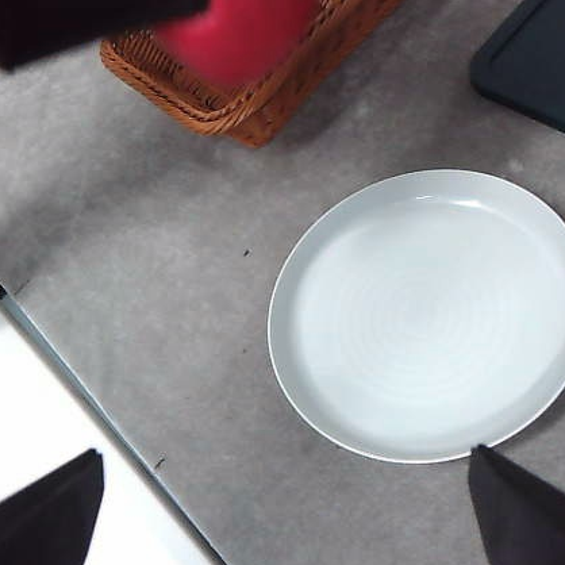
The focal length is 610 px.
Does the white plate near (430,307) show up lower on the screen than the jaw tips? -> No.
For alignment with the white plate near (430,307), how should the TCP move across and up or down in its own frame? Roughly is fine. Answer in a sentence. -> To center the white plate near (430,307) on the tool axis, the gripper moves 3 in to the right and 2 in down.
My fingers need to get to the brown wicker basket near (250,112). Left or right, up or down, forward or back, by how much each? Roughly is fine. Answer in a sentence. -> The brown wicker basket is 1 in to the left, 2 in up and 13 in forward.
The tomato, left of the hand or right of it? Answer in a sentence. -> I'd say left.
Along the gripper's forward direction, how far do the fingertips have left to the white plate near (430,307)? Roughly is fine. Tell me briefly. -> 9 in or so.
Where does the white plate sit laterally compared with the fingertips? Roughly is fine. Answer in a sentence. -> My estimate is 3 in to the right.
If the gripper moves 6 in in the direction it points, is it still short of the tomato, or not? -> yes
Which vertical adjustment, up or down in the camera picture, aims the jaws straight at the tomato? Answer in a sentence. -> Camera frame says up.
